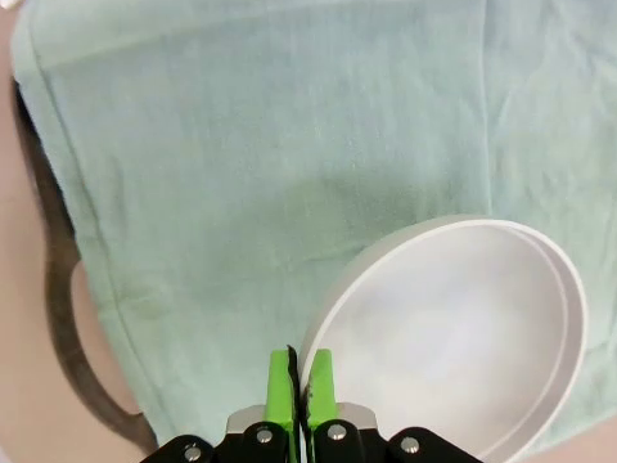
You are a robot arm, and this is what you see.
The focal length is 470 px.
(1) How far into the scene is the mat @ (x=357, y=98), counting from the camera in millimetres?
Solution: 192 mm.
(2) farther from camera: the surface at (x=539, y=336) or the surface at (x=410, y=135)?
Solution: The surface at (x=410, y=135).
(3) How far into the scene is the surface at (x=492, y=445), counting from the camera in millimetres?
Solution: 177 mm.
